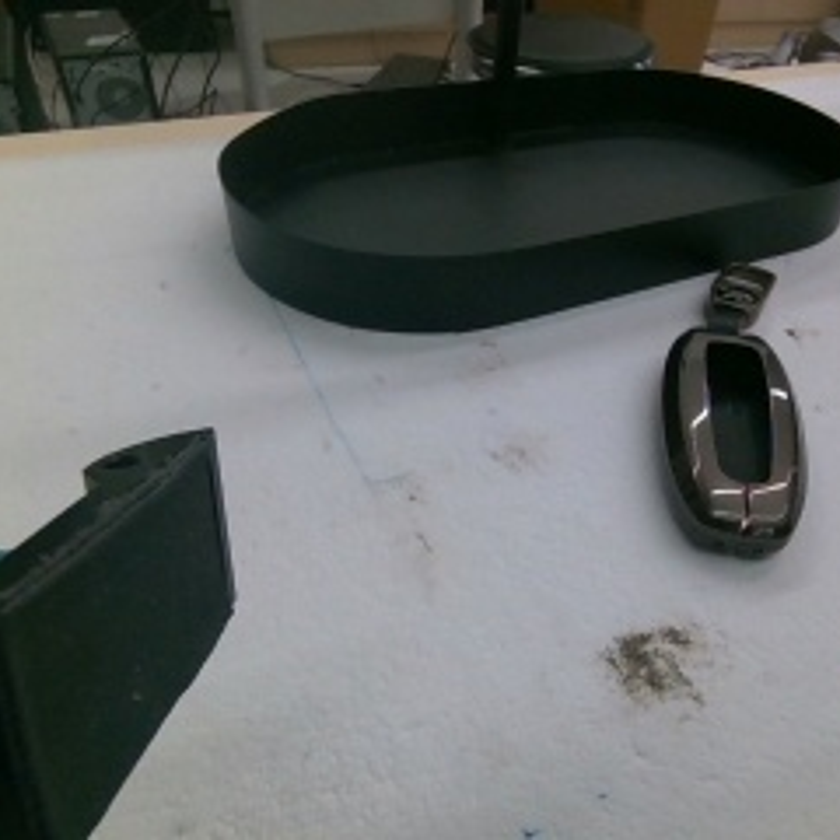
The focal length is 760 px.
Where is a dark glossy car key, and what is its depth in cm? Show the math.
Location: (733, 428)
Opposite edges: (663, 420), (795, 408)
Apparent span = √((795 - 663)² + (420 - 408)²) = 133 px
Real span ≈ 4.0 cm
Depth = focal length × real span / apparent span = 760 × 4.0 / 133 = 22.9 cm
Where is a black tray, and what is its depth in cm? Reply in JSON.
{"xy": [446, 208], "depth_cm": 33.8}
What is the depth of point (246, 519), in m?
0.198
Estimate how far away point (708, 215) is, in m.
0.292
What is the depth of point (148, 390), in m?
0.234
